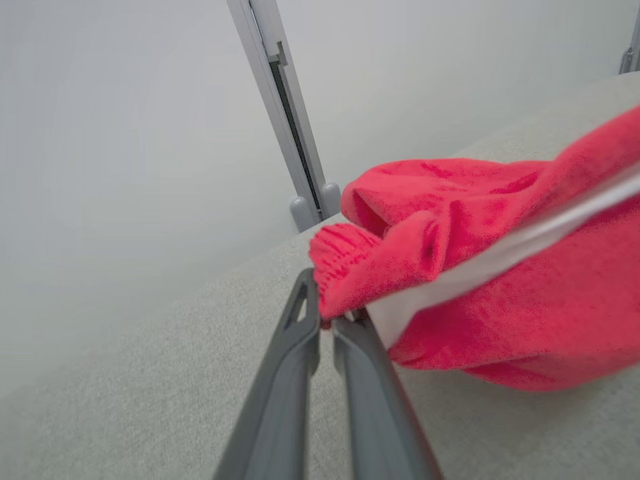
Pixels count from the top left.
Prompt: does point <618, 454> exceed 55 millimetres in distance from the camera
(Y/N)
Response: Y.

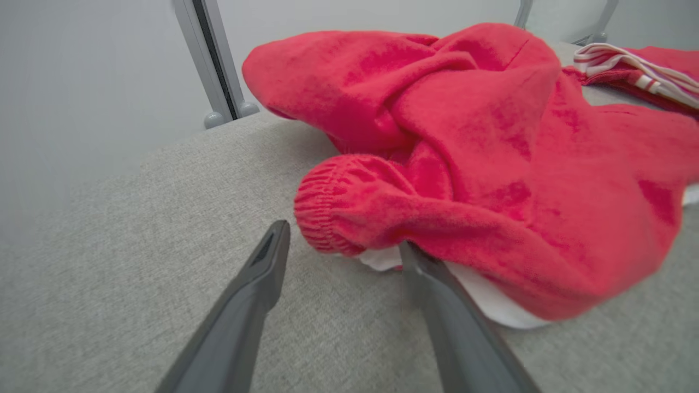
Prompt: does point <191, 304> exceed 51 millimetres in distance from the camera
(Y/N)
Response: Y.

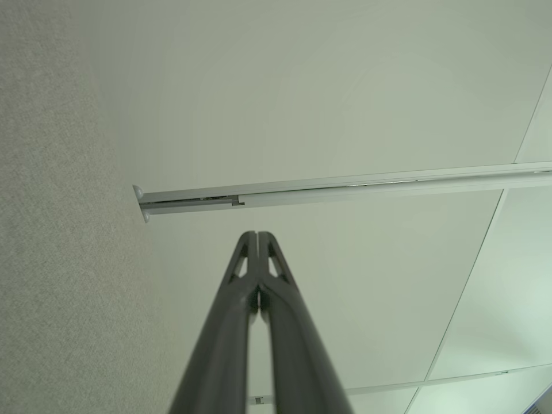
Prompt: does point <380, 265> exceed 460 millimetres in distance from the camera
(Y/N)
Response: Y.

